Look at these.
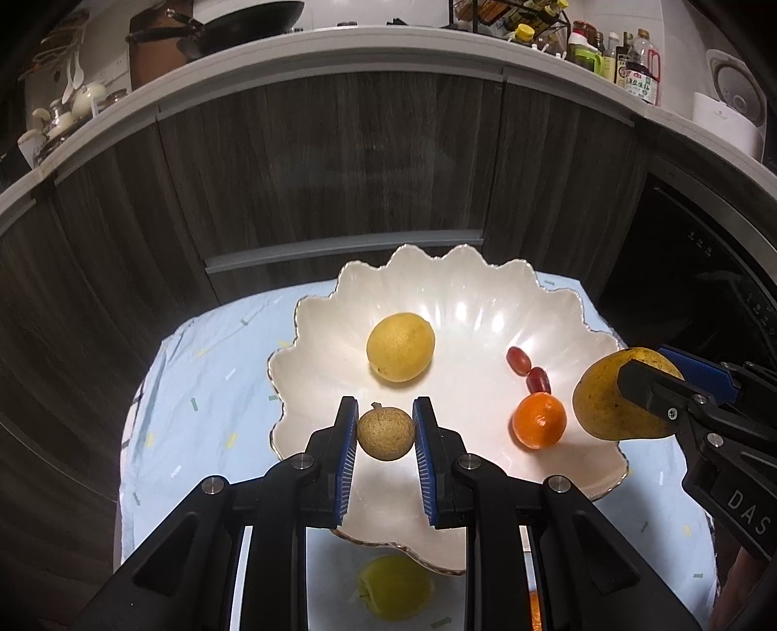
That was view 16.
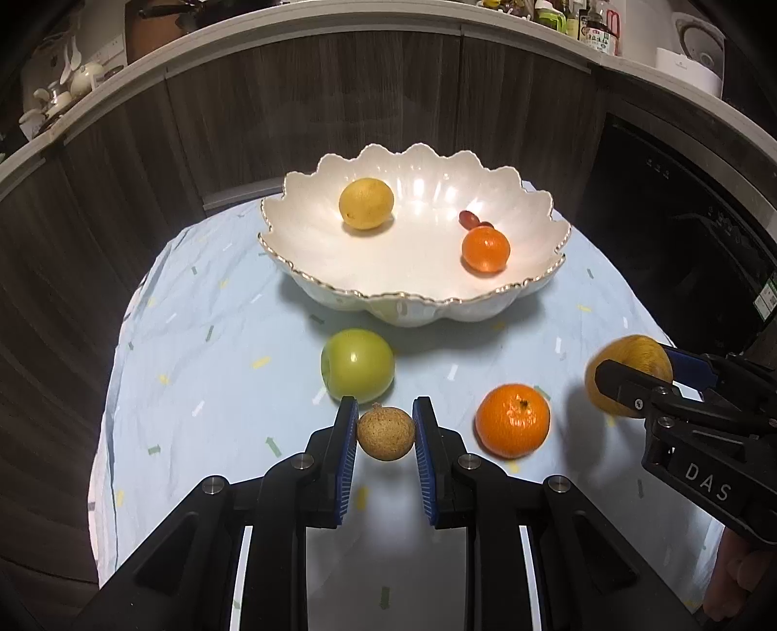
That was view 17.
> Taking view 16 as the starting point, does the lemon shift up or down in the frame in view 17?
up
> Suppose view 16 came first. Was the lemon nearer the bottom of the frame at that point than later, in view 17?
yes
